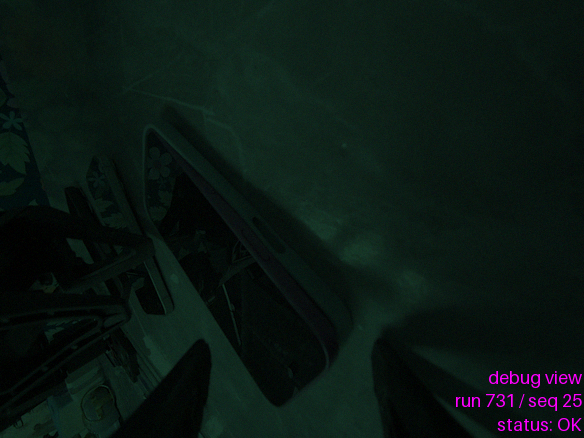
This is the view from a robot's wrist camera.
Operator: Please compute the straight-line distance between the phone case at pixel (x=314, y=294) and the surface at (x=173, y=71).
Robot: 13.0 centimetres
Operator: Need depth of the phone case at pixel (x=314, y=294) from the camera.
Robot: 10.4 centimetres
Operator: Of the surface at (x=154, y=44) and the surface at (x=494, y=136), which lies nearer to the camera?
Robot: The surface at (x=494, y=136)
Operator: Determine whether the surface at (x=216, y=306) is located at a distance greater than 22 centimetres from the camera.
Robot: No
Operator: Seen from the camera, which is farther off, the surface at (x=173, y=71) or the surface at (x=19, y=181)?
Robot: The surface at (x=19, y=181)
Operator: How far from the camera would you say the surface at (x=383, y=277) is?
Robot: 9.3 centimetres
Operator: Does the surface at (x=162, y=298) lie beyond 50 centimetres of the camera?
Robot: No
